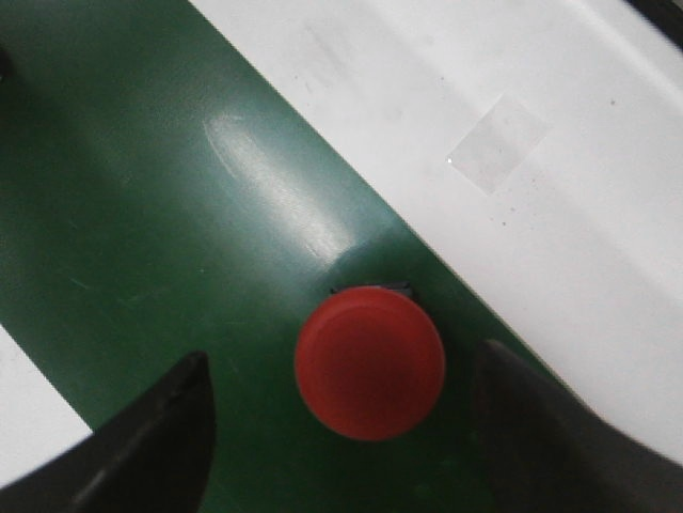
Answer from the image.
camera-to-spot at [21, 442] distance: 284 mm
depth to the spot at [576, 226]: 263 mm
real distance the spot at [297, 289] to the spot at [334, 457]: 66 mm
